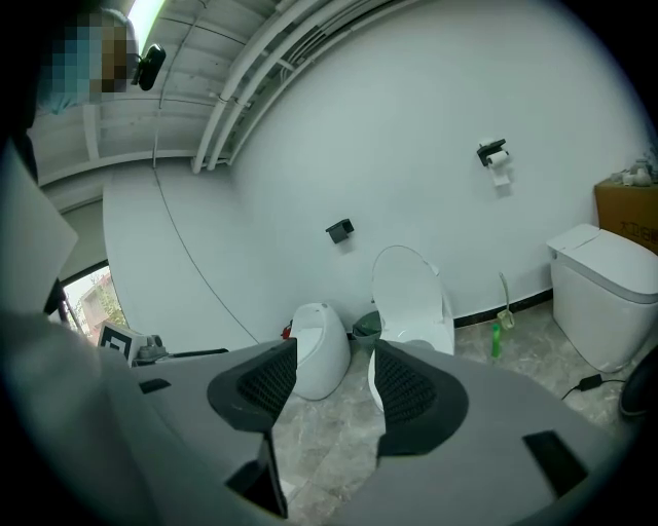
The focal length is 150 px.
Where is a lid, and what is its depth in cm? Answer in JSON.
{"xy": [407, 287], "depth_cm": 74.7}
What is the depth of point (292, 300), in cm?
182.4
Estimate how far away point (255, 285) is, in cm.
158.9
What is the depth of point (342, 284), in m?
1.378
